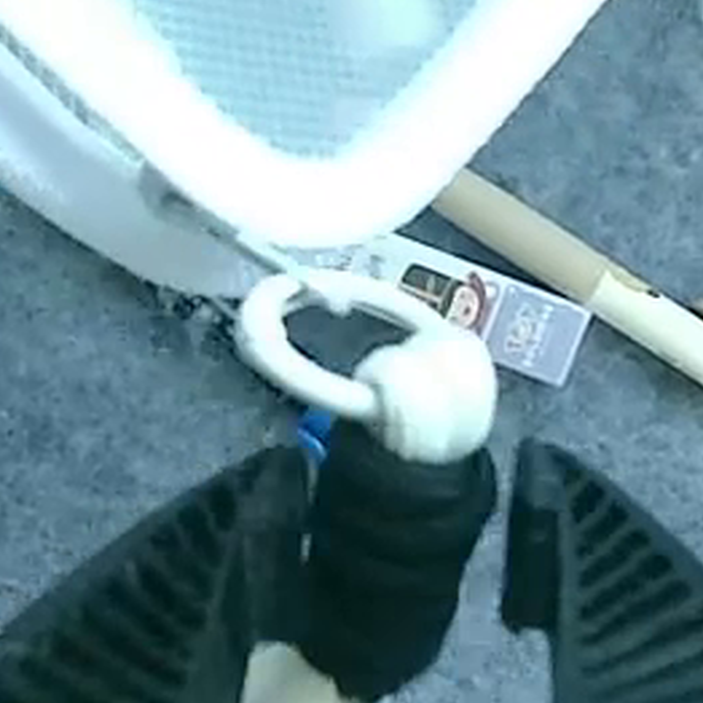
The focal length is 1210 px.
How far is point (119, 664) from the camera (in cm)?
9.4
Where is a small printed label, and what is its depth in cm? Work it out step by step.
Location: (529, 328)
Endpoints: (346, 257), (578, 350)
Size in pixels = sqrt((578 - 346)^2 + (350 - 257)^2) = 250 px
True size: about 4.8 cm
Depth = focal length * true size / size in pixels = 1210 * 4.8 / 250 = 23.2 cm
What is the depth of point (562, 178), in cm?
24.4
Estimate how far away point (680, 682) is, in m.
0.092
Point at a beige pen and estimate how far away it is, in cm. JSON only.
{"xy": [680, 336], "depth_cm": 23.5}
